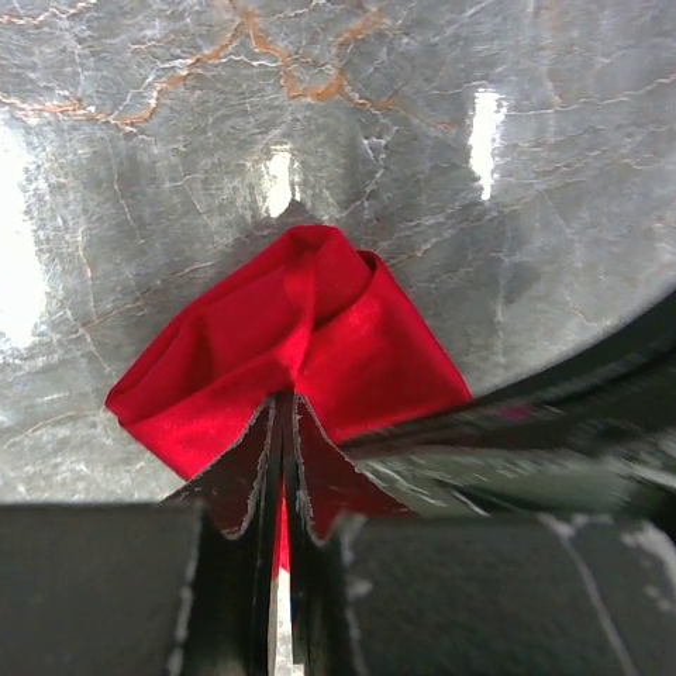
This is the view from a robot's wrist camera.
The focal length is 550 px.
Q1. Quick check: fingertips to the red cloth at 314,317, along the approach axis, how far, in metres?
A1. 0.017 m

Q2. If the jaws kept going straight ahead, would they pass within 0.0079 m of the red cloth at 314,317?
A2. No

